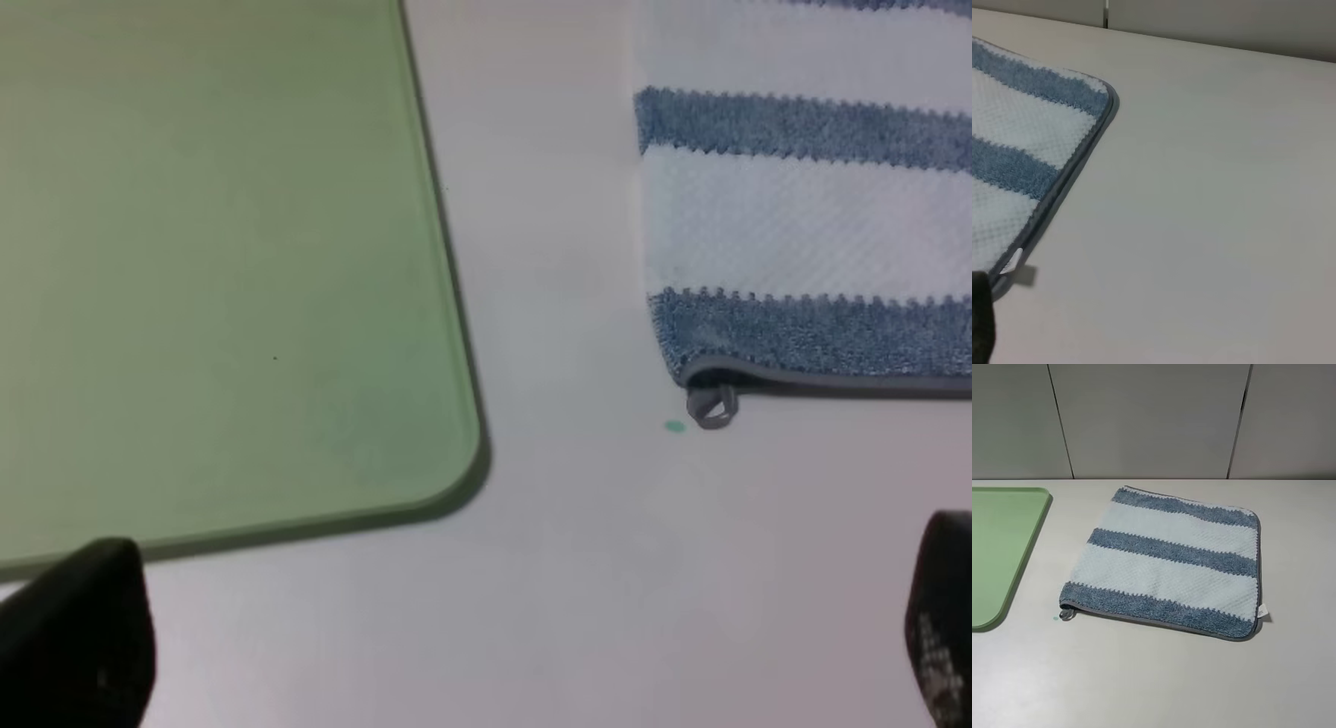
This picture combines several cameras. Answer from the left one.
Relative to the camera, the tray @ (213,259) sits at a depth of 0.448 metres.
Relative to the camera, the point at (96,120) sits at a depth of 0.497 metres.
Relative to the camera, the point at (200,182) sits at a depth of 0.475 metres.
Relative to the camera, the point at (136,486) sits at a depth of 0.380 metres.
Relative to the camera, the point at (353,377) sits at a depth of 0.411 metres.
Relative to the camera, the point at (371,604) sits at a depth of 0.356 metres.
